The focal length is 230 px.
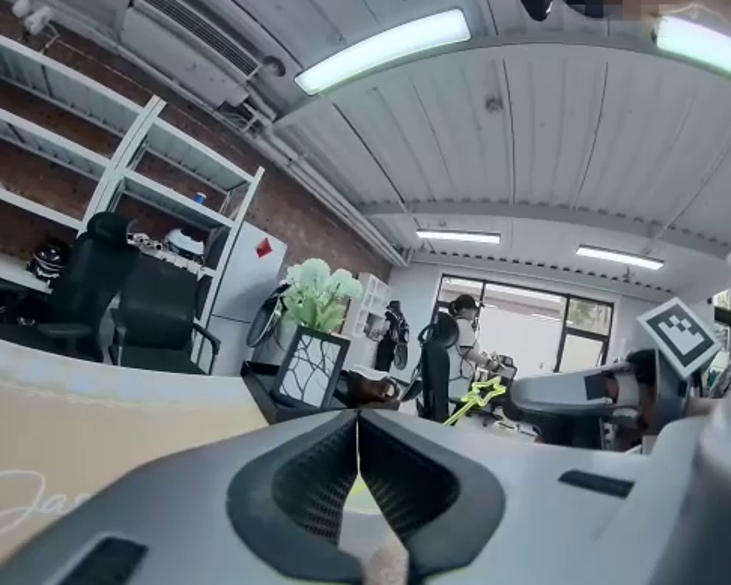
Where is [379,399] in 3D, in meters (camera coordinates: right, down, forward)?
(0.032, 0.228, 0.455)

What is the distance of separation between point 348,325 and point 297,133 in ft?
9.791

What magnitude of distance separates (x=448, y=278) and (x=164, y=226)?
15.021ft

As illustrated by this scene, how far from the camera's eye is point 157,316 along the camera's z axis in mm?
993

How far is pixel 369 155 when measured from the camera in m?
2.500

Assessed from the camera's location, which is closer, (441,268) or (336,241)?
(336,241)

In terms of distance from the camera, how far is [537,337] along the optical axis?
3.412 m

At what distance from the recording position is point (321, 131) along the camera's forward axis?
2264 mm

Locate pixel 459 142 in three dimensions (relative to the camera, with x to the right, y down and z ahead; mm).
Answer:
(924, -1470, 1926)

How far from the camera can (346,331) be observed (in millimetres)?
3882

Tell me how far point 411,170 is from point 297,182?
1479 mm

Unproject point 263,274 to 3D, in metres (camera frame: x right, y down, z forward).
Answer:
(-0.938, -0.173, 1.986)

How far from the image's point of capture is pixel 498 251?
12.277 ft

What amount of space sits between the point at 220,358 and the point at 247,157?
2.164 metres

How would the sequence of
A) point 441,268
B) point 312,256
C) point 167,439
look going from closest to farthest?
point 167,439 < point 312,256 < point 441,268

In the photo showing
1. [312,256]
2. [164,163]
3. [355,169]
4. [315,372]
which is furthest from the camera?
[312,256]

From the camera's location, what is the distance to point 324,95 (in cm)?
159.5

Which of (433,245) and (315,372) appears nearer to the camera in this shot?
(315,372)

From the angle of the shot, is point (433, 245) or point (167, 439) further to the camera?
point (433, 245)

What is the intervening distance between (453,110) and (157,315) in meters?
2.646

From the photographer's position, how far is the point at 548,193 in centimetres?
205.4

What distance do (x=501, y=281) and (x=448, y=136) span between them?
305.9 centimetres

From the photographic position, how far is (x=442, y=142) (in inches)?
78.72
